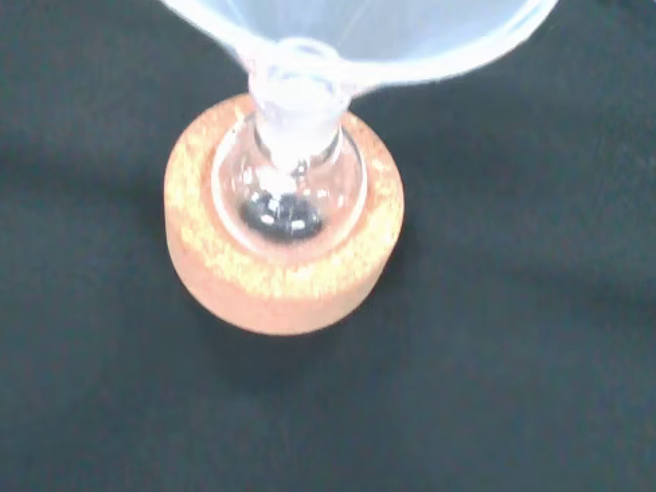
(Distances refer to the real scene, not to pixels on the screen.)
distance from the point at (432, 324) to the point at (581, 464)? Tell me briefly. It's about 68 mm.
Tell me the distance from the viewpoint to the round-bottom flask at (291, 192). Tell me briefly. The depth is 255 mm.
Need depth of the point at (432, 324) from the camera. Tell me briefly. Roughly 289 mm.
